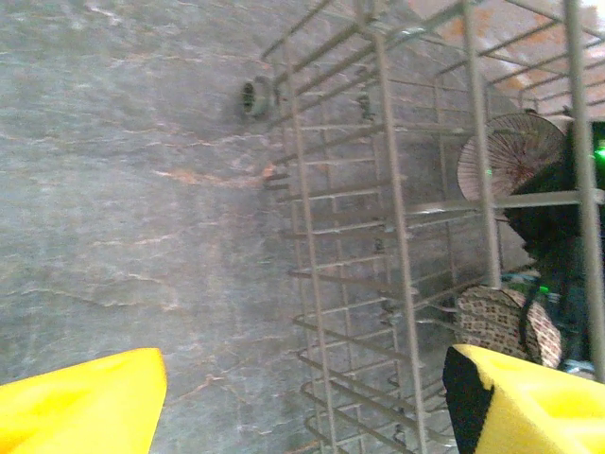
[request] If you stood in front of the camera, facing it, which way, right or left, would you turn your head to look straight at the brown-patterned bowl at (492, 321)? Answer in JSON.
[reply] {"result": "left"}
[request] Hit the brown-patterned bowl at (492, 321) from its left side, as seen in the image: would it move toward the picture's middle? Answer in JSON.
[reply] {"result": "no"}
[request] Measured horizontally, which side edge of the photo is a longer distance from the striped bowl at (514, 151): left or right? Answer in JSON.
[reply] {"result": "left"}
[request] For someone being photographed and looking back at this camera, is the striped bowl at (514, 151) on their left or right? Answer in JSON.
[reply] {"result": "left"}
